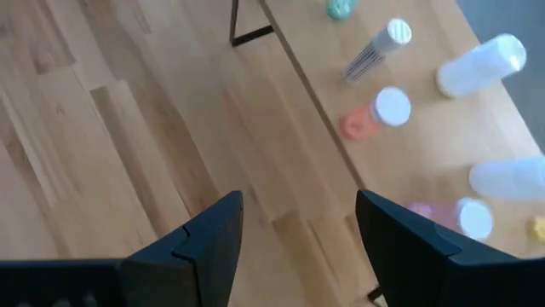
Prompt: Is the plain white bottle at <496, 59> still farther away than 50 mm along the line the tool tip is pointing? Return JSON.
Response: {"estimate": true}

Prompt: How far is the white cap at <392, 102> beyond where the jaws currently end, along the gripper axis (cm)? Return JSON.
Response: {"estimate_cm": 9}

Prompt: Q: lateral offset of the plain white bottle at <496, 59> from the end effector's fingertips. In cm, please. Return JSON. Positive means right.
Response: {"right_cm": 16}

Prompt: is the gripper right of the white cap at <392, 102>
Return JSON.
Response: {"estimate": false}

